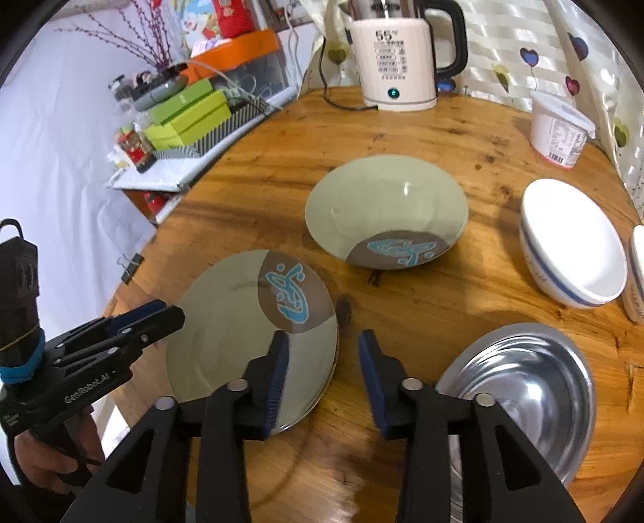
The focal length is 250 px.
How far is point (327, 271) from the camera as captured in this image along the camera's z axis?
208 mm

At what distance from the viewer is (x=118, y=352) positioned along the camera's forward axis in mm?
97

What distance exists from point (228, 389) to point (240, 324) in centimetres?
11.8

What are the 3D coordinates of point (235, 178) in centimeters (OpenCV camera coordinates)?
(-12.9, -14.2, 33.5)

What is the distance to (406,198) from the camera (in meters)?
0.22

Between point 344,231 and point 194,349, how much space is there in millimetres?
161

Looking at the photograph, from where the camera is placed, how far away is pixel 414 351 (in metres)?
0.16

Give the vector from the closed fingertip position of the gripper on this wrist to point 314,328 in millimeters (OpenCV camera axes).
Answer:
(-5, 0, 30)

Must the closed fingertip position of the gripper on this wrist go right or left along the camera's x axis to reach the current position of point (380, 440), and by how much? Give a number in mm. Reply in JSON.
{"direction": "right", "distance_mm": 37}

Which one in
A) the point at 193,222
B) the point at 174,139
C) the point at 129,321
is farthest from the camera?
the point at 174,139

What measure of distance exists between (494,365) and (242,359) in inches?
6.80

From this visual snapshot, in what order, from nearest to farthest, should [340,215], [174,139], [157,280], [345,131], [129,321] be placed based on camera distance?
[129,321]
[340,215]
[157,280]
[345,131]
[174,139]

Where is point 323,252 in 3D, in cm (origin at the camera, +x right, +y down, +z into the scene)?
(0.2, -1.8, 22.0)

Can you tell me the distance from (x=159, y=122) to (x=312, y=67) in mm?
375

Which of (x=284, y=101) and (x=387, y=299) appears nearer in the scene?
(x=387, y=299)

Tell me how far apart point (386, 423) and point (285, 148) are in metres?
0.38

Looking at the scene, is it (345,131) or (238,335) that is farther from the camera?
(345,131)

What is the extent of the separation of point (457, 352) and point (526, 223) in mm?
101

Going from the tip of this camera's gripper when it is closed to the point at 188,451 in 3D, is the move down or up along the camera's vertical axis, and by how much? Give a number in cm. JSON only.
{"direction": "down", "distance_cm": 2.3}

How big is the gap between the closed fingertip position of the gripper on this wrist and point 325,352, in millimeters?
22

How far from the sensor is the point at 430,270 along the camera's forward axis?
18.5 cm

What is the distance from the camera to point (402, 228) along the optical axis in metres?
0.20

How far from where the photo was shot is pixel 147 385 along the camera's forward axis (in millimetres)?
187

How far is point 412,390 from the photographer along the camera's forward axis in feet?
0.23

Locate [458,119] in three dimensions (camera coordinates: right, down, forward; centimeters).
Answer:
(22.9, -25.7, 30.7)

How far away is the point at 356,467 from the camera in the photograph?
12.3 centimetres
